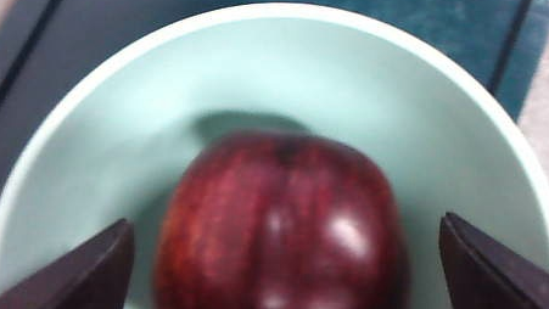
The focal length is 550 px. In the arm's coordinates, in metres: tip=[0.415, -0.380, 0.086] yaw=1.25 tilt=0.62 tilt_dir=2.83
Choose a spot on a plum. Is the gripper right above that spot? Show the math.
Plum: at (281, 263)
Where the gripper would land: (293, 231)
Gap right in the picture: about -0.002 m
Gap up in the picture: about -0.006 m
Picture right, in the arm's axes = (cos(yaw), sin(yaw)) = (cos(1.25), sin(1.25)) = (0.315, 0.949)
Picture up, in the arm's axes = (-sin(yaw), cos(yaw)) = (-0.949, 0.315)
Move = gap right * picture right + gap up * picture up = -0.002 * (0.315, 0.949) + (-0.006) * (-0.949, 0.315) = (0.005, -0.004) m
Target = tip + move = (0.415, -0.380) + (0.005, -0.004) = (0.420, -0.384) m
Length of the move = sqrt(0.005^2 + (-0.004)^2) = 0.006 m
Lined up (within 0.02 m)? 0.006 < 0.02, so yes
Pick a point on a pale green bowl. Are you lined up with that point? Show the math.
Pale green bowl: at (437, 110)
Where the gripper would land: (293, 231)
Gap right in the picture: about 0.037 m
Gap up in the picture: about 0.031 m
Picture right, in the arm's axes = (cos(yaw), sin(yaw)) = (cos(1.25), sin(1.25)) = (0.315, 0.949)
Picture up, in the arm's axes = (-sin(yaw), cos(yaw)) = (-0.949, 0.315)
Move = gap right * picture right + gap up * picture up = 0.037 * (0.315, 0.949) + 0.031 * (-0.949, 0.315) = (-0.018, 0.045) m
Target = tip + move = (0.415, -0.380) + (-0.018, 0.045) = (0.397, -0.335) m
Length of the move = sqrt((-0.018)^2 + 0.045^2) = 0.048 m
Lined up (within 0.02 m)? 0.048 >= 0.02, so no
